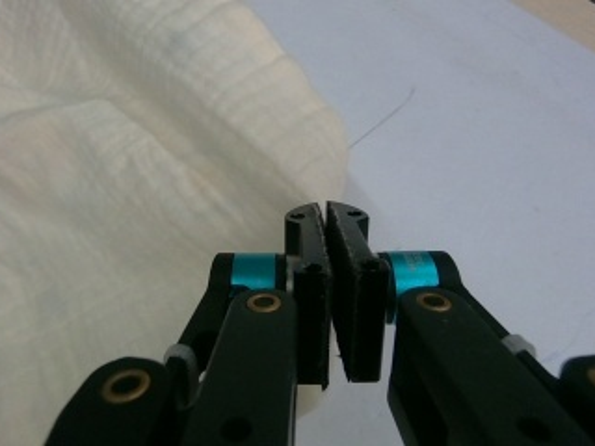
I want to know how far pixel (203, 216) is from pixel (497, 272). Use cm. 13.4 centimeters
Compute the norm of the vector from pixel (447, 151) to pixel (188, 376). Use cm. 18.8 centimeters
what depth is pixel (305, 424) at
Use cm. 15.1 centimeters
